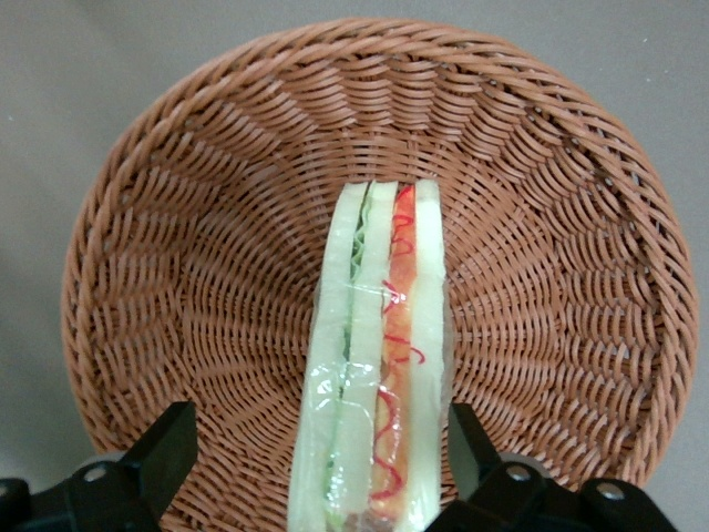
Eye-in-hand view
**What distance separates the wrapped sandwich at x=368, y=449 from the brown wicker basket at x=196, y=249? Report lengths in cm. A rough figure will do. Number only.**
15

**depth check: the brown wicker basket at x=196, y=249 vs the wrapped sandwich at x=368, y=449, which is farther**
brown wicker basket

